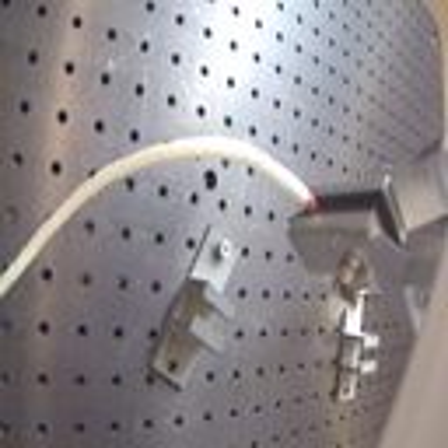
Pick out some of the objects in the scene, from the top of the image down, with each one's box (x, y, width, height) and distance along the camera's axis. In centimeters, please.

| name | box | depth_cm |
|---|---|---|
| metal bracket | [154, 228, 84, 160] | 23.7 |
| metal bracket | [336, 290, 42, 112] | 36.3 |

